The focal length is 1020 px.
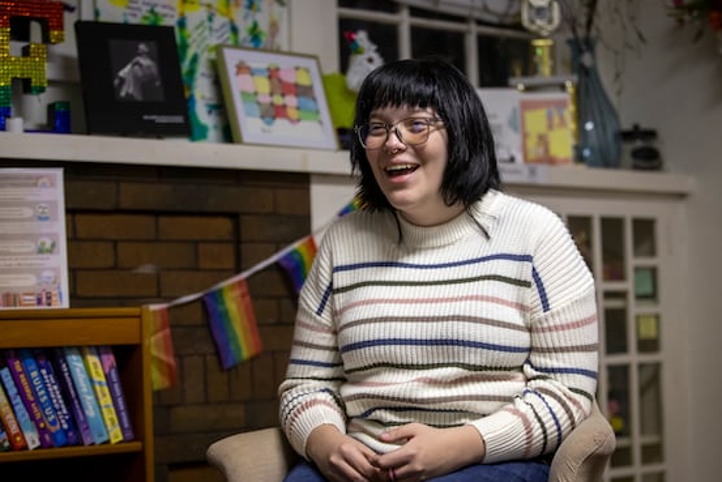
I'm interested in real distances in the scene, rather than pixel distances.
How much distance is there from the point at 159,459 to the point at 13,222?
2.36 feet

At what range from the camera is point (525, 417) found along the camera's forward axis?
1.67 metres

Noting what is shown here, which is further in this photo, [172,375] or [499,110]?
[499,110]

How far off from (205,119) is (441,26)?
1.00 metres

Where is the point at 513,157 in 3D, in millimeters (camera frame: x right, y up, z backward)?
(472, 258, -3138)

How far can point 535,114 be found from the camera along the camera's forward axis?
324 cm

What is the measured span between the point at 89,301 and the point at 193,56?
75cm

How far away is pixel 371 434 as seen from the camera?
1.78 metres

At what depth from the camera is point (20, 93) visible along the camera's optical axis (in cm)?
262

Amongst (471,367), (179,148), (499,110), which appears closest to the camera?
(471,367)

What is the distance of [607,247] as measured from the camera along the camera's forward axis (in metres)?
3.40

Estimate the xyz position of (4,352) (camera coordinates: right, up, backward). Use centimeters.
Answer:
(-74, -23, -213)

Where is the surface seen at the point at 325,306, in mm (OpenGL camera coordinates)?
(-66, -121, -1893)

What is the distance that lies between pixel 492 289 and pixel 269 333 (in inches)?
44.7

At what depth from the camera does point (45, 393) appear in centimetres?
215

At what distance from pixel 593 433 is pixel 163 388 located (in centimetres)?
132

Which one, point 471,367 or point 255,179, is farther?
point 255,179

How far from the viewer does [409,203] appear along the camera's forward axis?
1.78m

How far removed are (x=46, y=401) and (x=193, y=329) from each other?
1.84ft

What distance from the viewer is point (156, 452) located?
8.51ft

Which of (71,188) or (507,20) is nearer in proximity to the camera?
(71,188)

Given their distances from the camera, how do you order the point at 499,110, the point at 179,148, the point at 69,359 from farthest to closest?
the point at 499,110, the point at 179,148, the point at 69,359

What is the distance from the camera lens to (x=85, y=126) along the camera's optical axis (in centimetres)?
271
